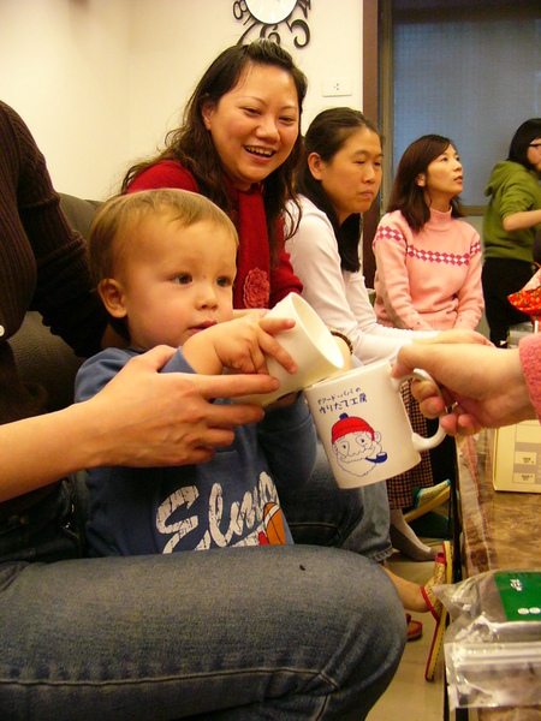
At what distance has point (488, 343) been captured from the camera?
93cm

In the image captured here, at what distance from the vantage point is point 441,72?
158 inches

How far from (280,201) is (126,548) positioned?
915 mm

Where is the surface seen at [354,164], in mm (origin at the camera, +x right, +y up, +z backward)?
(245, 577, -1962)

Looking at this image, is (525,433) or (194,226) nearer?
(194,226)

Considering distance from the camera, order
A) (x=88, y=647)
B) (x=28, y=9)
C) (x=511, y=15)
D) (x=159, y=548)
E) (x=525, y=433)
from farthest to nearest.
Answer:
(x=511, y=15), (x=28, y=9), (x=525, y=433), (x=159, y=548), (x=88, y=647)

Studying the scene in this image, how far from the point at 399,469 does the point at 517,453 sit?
371mm

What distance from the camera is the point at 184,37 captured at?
10.9 feet

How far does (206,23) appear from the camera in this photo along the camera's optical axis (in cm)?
329

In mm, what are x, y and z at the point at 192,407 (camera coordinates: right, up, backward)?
(-79, -48, -679)

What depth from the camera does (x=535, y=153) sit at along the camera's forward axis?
3.45 meters

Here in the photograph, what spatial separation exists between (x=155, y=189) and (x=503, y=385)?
59cm

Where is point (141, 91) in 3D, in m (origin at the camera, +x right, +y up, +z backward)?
(-0.66, 1.36, -3.38)

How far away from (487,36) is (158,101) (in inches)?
81.0

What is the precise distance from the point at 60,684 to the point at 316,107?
10.0 feet

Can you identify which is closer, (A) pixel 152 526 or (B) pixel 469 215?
(A) pixel 152 526

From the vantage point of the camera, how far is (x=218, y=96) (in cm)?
136

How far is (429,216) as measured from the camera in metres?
2.68

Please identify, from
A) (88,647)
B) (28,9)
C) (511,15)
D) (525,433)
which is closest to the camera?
(88,647)

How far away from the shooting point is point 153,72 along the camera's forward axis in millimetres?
3365

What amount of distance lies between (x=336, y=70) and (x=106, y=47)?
1.08m

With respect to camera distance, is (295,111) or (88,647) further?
(295,111)

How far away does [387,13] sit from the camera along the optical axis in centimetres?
392
